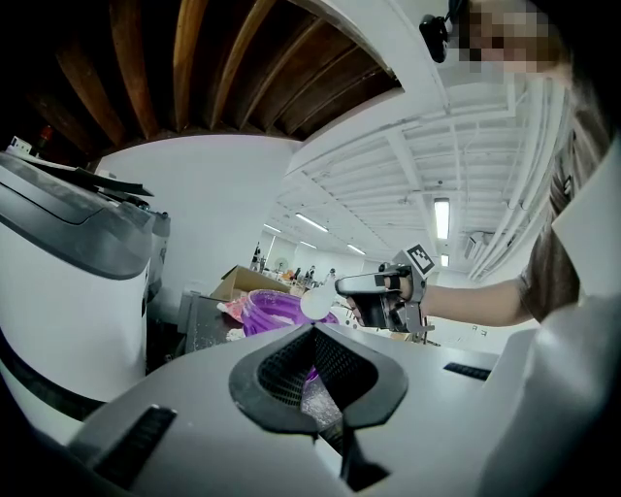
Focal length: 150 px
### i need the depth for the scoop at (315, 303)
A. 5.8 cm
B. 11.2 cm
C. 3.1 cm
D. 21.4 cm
D

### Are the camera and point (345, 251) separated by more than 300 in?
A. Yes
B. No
B

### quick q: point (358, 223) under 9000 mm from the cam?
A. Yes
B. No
A

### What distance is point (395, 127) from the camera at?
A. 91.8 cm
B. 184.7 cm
A

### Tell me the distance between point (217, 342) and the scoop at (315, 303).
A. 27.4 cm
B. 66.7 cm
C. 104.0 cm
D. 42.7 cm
A

